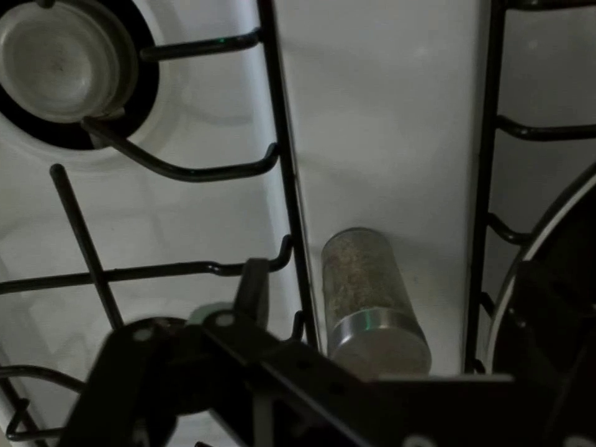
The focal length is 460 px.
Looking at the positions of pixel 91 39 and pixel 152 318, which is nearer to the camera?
pixel 91 39

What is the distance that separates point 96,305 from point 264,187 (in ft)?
0.507

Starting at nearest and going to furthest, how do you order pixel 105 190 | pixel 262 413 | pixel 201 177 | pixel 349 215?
pixel 262 413
pixel 201 177
pixel 349 215
pixel 105 190

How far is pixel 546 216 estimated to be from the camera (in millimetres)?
197

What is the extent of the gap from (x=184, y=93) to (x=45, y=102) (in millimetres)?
72

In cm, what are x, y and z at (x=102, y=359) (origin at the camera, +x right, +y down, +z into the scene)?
(-4.2, 3.0, 9.9)

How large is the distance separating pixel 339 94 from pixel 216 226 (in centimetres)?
11.9

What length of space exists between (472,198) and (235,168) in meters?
0.136

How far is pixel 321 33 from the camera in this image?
22.1cm

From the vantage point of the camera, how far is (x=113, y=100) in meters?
0.257

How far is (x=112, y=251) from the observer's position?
30.7cm

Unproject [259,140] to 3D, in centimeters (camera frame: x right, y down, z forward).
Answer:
(-2.3, -4.9, 26.7)

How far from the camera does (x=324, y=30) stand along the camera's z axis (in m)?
0.220

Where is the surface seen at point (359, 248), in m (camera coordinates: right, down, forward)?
(0.033, 0.014, 0.248)

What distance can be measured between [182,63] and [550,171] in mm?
222

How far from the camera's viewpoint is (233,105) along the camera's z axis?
260 mm

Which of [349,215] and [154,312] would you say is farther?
[154,312]

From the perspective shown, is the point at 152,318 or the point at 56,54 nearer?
the point at 56,54

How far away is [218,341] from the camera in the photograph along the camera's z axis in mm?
107

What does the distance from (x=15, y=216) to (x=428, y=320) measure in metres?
0.276

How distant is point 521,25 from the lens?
0.236 meters

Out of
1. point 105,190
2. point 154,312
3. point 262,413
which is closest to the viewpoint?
point 262,413

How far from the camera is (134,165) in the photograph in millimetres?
278
